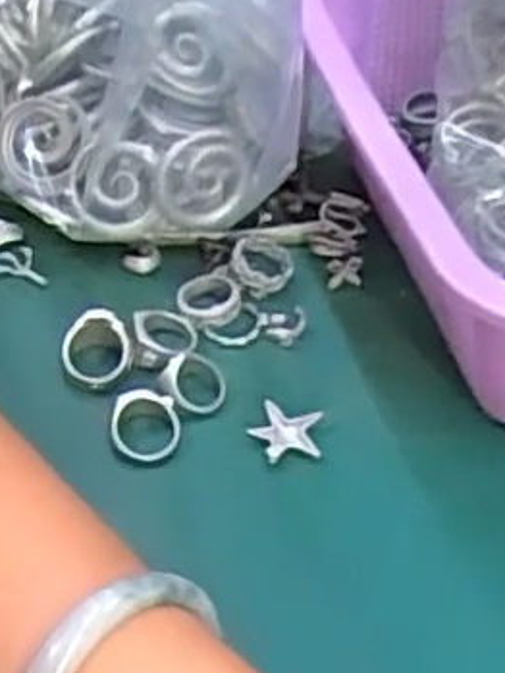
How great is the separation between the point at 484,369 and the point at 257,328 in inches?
3.53

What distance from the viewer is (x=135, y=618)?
0.820 feet

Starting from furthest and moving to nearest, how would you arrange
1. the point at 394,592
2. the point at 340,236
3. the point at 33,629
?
1. the point at 340,236
2. the point at 394,592
3. the point at 33,629

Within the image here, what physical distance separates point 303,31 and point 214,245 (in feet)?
0.281

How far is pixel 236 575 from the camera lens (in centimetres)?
35.3

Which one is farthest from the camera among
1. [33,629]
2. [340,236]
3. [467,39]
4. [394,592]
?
[340,236]

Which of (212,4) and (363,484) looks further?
(212,4)

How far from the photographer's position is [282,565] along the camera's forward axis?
35.6 centimetres

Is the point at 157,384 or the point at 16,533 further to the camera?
the point at 157,384

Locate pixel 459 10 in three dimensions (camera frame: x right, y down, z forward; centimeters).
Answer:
(7.1, -11.3, 39.7)

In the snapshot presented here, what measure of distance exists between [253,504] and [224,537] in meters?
0.014

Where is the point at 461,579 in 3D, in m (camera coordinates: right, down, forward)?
(0.064, 0.075, 0.356)

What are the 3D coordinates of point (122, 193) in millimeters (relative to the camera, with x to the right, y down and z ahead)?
(-49, -54, 416)

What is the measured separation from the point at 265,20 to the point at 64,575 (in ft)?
0.760

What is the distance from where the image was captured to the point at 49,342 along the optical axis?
15.84 inches

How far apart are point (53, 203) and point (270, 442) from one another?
0.127 metres

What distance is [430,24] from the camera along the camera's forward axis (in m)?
0.455

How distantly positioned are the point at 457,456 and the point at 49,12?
0.225m

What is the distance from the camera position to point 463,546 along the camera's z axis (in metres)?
0.361

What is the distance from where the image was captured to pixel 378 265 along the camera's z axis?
438 millimetres

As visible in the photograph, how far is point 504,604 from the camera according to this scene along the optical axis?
0.353 meters

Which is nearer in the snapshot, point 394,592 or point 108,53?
point 394,592

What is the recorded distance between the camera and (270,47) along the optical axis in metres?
0.402
